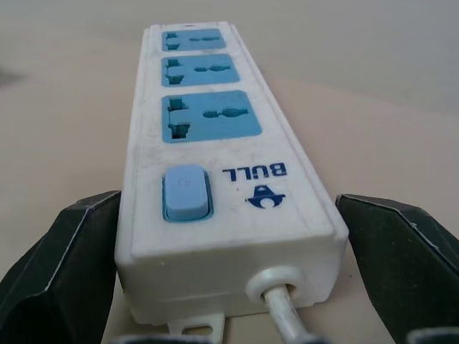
For the strip located at (221, 160), is its width over 0.03 metres? Answer yes or no.
Answer:
yes
